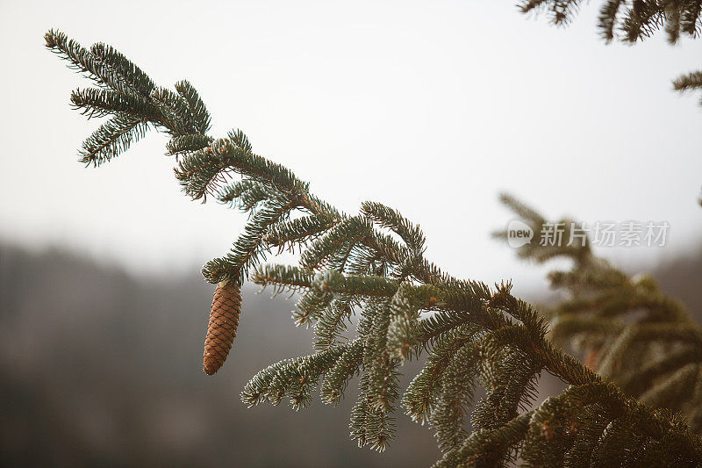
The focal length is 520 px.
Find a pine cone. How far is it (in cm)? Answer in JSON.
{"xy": [221, 325], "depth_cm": 63.4}
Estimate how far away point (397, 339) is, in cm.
52.6
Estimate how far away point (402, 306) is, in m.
0.560
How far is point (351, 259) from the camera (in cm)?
68.6
